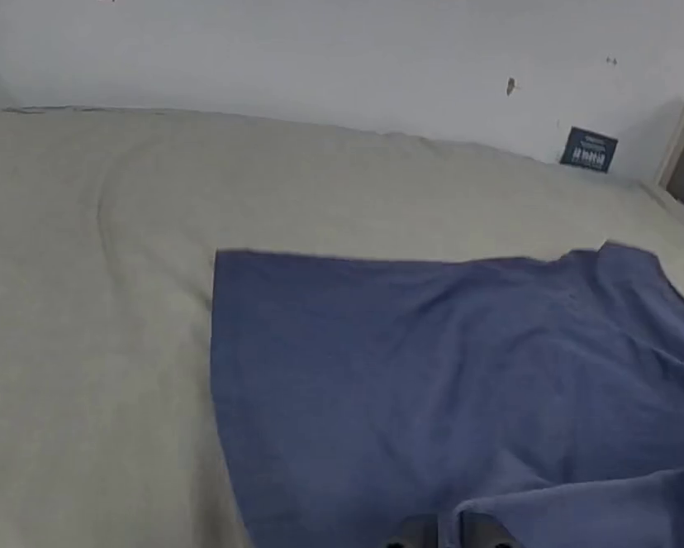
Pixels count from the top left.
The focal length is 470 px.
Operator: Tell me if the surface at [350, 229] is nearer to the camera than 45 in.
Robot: yep
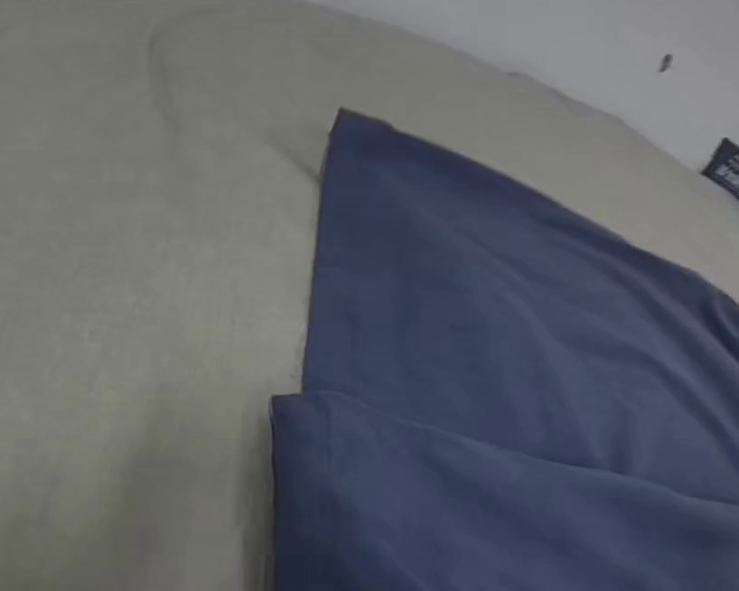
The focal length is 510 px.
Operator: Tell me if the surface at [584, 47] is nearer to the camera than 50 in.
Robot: yep
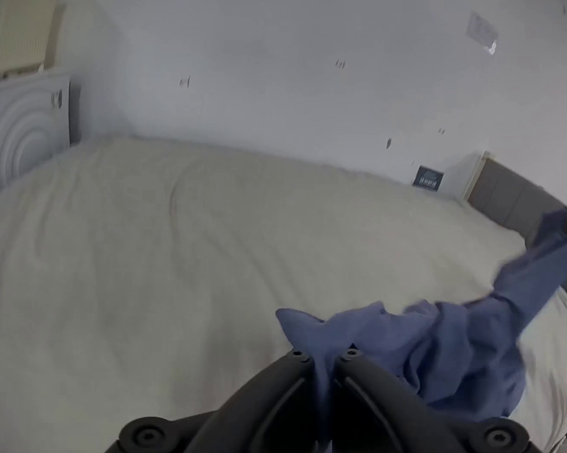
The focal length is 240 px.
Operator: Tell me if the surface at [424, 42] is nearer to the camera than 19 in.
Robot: nope
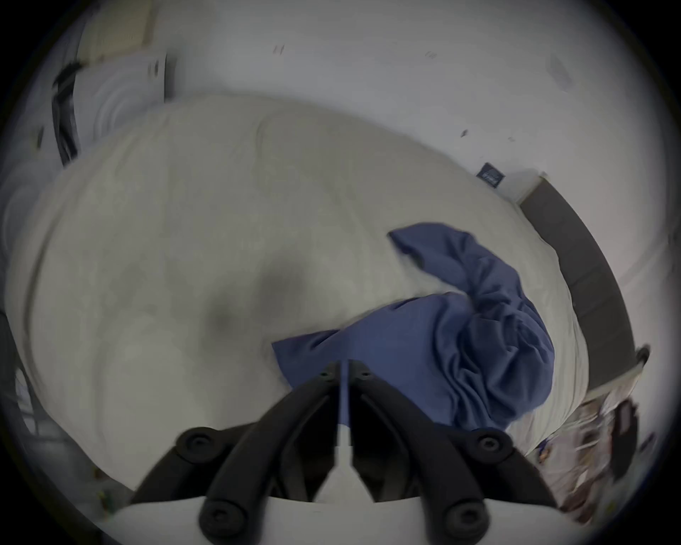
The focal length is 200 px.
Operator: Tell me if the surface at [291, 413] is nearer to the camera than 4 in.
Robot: yep
